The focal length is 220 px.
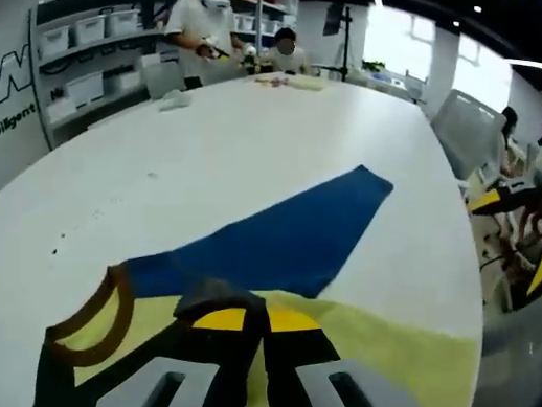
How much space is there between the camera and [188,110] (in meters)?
0.70

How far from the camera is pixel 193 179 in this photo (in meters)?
0.36

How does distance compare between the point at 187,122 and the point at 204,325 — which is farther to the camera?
the point at 187,122

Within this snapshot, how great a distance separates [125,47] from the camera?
1636 mm

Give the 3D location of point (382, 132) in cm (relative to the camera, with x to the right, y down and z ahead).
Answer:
(36.1, -22.9, 62.8)

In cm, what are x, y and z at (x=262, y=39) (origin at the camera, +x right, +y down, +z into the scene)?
(-11.5, -279.5, 303.1)

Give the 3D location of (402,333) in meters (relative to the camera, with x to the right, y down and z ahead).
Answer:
(0.141, 0.136, 0.176)

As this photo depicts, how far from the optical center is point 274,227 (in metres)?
0.29

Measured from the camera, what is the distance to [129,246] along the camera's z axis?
244mm

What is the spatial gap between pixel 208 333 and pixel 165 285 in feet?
0.52

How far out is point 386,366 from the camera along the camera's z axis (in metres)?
0.15

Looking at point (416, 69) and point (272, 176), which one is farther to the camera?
point (416, 69)

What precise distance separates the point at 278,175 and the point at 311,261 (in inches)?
7.23

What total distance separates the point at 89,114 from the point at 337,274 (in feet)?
8.26

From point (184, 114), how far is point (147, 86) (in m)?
1.56

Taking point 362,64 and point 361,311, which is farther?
point 362,64

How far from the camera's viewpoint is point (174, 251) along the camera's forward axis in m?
0.24

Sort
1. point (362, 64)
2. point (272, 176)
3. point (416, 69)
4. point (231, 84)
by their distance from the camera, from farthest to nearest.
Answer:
point (416, 69), point (362, 64), point (231, 84), point (272, 176)

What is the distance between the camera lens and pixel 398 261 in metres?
0.25

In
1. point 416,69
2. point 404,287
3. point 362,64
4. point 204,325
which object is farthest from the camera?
point 416,69

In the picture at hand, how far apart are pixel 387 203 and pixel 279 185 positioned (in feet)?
0.62

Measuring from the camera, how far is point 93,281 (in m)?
0.19

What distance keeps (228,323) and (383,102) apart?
1379mm
